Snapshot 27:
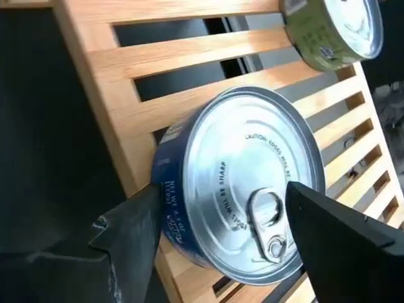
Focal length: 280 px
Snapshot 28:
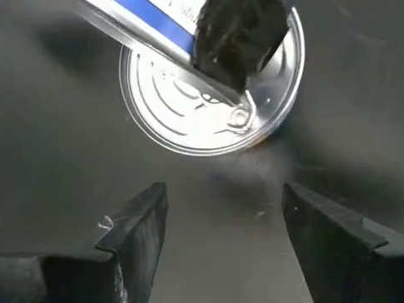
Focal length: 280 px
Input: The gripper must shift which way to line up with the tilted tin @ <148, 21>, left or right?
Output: Left
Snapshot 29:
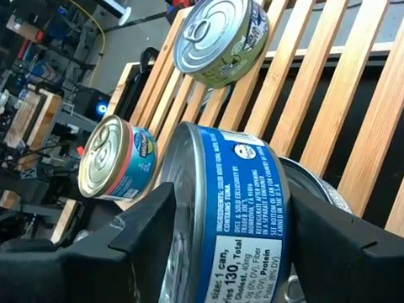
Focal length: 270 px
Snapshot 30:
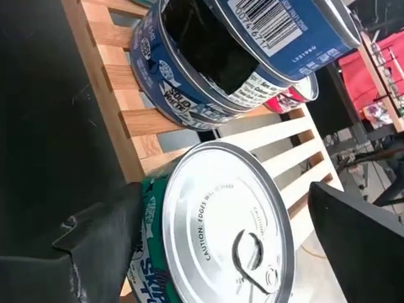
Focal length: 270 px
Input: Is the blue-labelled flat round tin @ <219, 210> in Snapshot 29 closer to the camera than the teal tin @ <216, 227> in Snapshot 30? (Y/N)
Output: Y
